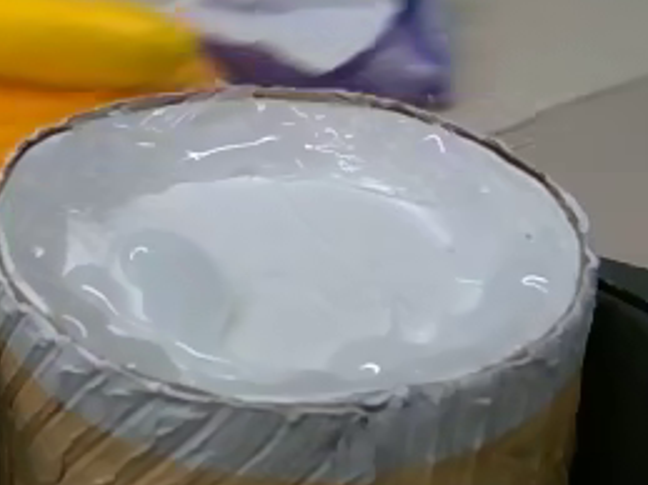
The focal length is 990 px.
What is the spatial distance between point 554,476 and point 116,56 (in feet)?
0.93

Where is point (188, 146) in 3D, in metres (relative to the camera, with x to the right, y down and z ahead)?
(-0.014, -0.010, 0.101)

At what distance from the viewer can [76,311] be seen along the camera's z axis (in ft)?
0.24

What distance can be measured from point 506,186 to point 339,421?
1.56 inches

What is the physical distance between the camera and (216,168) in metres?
0.10

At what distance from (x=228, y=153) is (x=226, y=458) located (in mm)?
42

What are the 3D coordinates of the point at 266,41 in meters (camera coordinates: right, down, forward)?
(-0.025, -0.085, 0.415)

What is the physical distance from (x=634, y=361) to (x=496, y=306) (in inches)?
0.49

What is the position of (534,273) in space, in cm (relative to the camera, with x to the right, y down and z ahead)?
(1.7, 0.3, 8.5)

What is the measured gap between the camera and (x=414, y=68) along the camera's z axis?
1.424ft

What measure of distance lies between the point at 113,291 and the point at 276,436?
0.74 inches

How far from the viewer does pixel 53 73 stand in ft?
1.12

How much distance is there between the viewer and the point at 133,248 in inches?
3.31

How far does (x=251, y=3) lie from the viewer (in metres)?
0.45

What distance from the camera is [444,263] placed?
87 millimetres

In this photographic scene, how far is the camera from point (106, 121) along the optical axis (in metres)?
0.10

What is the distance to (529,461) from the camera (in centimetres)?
7.9
